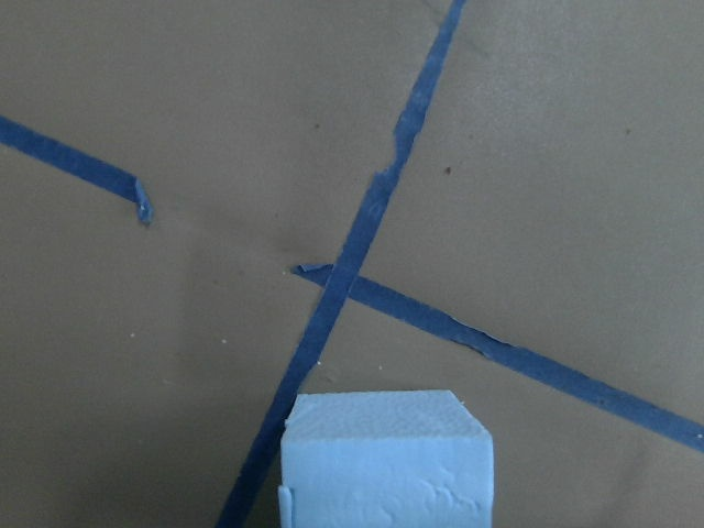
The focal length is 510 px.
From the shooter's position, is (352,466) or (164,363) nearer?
(352,466)

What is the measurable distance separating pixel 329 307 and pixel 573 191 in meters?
0.107

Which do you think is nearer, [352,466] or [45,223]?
[352,466]

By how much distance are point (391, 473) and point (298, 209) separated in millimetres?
104

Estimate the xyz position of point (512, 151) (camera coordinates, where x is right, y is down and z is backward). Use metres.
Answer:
(0.063, -0.044, -0.201)

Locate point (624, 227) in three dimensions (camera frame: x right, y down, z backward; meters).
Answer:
(0.107, -0.014, -0.201)

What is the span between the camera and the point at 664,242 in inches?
7.94

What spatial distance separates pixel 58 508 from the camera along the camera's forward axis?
19.7 centimetres

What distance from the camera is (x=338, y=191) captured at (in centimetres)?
20.0

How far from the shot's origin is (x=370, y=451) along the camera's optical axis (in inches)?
5.46

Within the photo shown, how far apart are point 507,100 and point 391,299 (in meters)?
0.091

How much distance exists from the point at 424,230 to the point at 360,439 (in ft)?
0.296

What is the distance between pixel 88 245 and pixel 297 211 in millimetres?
83

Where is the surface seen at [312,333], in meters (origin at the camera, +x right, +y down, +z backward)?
(-0.016, 0.028, -0.199)

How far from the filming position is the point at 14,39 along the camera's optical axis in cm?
20.0

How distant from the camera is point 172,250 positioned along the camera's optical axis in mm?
199

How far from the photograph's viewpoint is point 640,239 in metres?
0.201

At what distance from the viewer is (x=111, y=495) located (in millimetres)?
197

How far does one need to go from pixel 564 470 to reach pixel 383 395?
79mm

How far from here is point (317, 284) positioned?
0.199 meters
